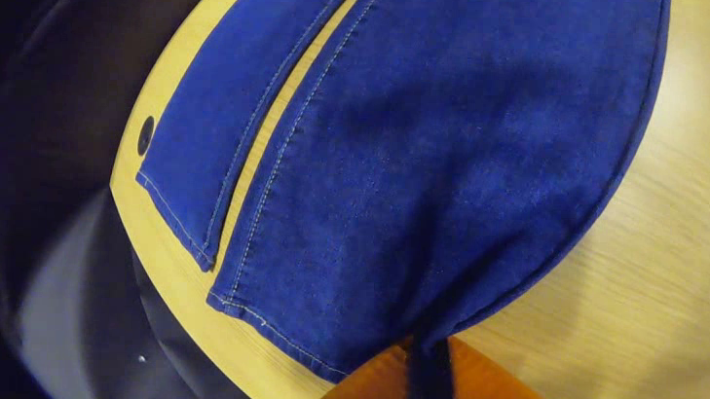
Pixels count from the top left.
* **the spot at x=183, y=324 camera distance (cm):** 25.8
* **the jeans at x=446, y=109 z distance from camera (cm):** 14.7
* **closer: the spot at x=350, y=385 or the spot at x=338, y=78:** spot at x=350, y=385
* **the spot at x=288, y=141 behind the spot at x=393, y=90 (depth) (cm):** 4.1
